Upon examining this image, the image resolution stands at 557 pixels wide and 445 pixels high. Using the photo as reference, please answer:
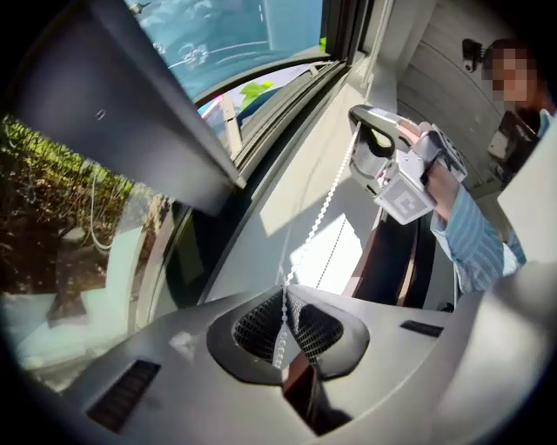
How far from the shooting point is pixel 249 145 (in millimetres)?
230

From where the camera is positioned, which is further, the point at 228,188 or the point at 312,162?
the point at 312,162

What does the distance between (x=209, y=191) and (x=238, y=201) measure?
7.1cm

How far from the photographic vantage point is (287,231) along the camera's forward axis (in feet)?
0.883

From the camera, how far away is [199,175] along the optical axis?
6.10 inches

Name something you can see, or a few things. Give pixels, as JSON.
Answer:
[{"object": "striped sleeve", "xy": [474, 243]}]

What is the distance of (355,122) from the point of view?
0.514 feet

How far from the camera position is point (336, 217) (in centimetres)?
26.9

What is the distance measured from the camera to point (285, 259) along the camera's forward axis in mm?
260

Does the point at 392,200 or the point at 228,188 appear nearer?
the point at 392,200

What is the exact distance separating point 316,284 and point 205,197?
25.9 centimetres

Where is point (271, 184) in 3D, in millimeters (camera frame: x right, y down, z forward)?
(-23, -84, 287)

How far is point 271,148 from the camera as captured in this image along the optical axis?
267mm

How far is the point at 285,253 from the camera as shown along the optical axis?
262 millimetres

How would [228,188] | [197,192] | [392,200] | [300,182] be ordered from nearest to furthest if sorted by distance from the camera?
[392,200], [197,192], [228,188], [300,182]

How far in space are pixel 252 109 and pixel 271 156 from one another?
0.305m

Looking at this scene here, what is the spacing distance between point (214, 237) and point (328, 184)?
27.0cm

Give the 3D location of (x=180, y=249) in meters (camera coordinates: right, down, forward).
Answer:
(-0.228, 0.061, 0.254)
